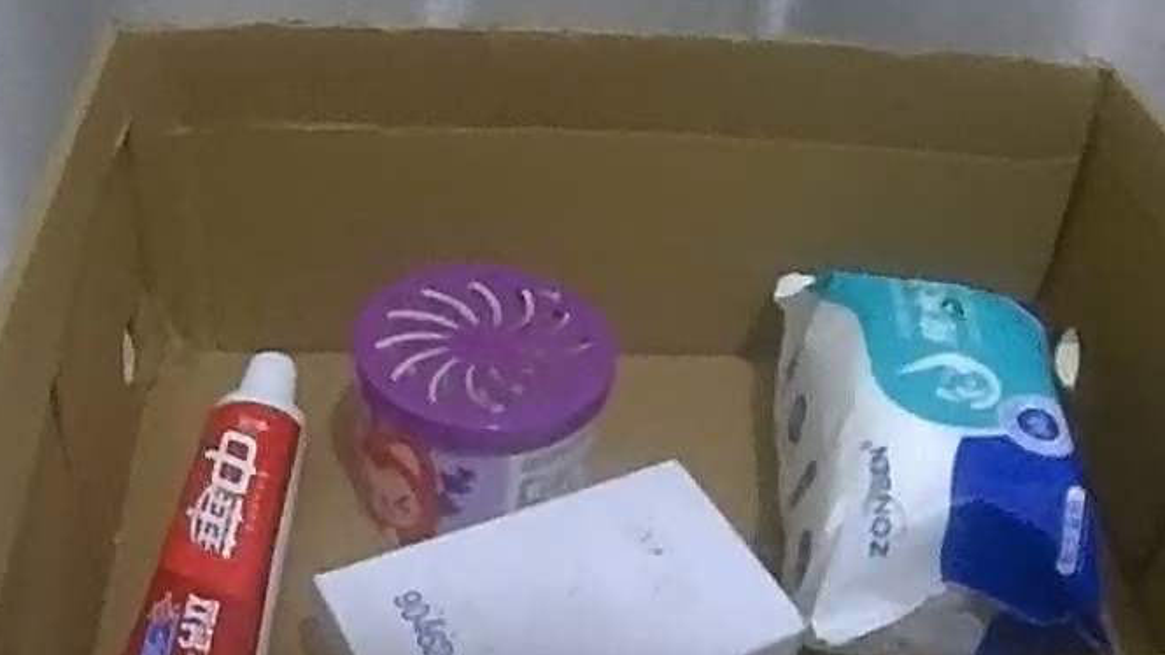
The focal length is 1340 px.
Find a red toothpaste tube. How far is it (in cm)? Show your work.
Pixel: (214, 552)
Edge pixels: (176, 511), (281, 549)
Apparent size = sqrt((281 - 176)^2 + (549 - 511)^2) = 112 px
Real size: about 2.8 cm
Depth = focal length * real size / apparent size = 1340 * 2.8 / 112 = 33.5 cm
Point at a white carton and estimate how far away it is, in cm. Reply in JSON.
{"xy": [556, 585], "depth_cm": 29.5}
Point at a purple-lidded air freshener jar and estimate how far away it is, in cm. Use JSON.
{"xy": [482, 398], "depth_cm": 32.7}
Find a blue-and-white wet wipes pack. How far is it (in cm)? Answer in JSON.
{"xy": [936, 485], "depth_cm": 30.9}
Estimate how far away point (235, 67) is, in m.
0.387
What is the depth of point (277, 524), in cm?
33.8
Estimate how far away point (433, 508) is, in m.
0.334
